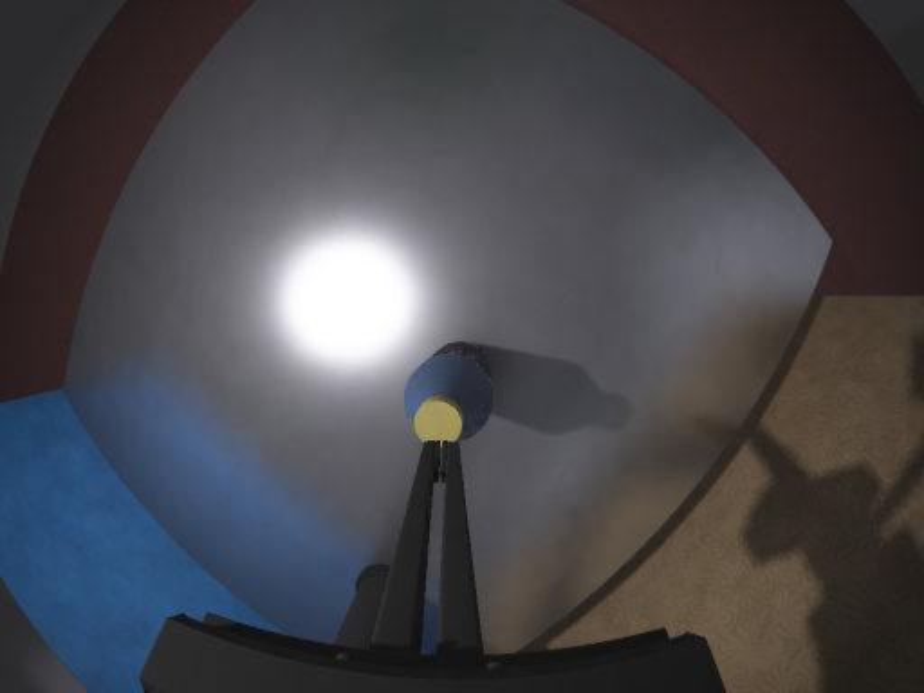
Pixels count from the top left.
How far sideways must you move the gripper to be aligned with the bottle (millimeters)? 3 mm to the right, roughly.
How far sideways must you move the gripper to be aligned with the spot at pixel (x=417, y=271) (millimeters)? 42 mm to the left, roughly.
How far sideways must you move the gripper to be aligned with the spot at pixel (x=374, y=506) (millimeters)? 107 mm to the left, roughly.
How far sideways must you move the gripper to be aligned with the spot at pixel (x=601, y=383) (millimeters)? 175 mm to the right, roughly.
